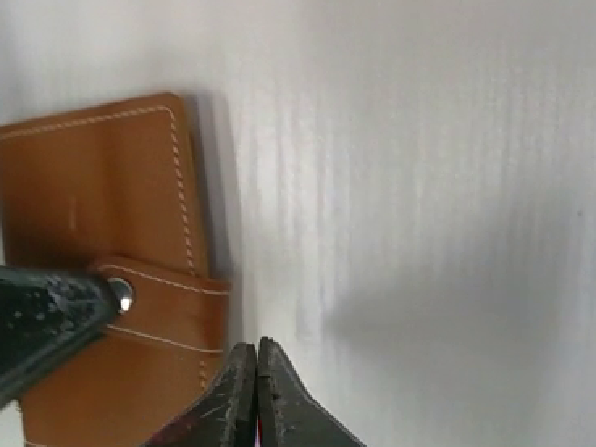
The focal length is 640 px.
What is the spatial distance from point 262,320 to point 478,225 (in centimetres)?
6.4

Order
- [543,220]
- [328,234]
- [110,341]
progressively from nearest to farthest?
[543,220] < [328,234] < [110,341]

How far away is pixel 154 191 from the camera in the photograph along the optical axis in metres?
0.169

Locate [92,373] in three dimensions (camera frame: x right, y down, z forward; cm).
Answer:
(-6.2, 4.5, 18.5)

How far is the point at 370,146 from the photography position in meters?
0.151

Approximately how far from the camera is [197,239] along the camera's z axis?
0.167 meters

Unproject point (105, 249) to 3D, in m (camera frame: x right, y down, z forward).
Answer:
(-0.055, 0.007, 0.180)

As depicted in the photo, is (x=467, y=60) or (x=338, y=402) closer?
(x=467, y=60)

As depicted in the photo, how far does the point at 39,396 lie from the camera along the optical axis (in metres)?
0.195

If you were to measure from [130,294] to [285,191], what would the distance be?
0.053m

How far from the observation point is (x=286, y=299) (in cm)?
16.7

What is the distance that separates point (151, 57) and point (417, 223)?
0.293 ft

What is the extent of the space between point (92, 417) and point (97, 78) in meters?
0.103

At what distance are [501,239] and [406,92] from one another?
39 millimetres

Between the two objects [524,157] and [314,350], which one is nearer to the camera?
[524,157]

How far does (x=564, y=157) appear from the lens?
0.432 ft

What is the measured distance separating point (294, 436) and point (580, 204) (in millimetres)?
80

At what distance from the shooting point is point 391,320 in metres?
0.154

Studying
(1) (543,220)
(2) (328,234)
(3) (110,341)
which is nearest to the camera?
(1) (543,220)

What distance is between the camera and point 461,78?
0.140m

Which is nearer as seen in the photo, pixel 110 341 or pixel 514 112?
pixel 514 112

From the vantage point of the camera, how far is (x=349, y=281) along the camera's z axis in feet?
0.518

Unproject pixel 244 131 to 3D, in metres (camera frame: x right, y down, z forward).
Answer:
(-0.014, -0.024, 0.168)
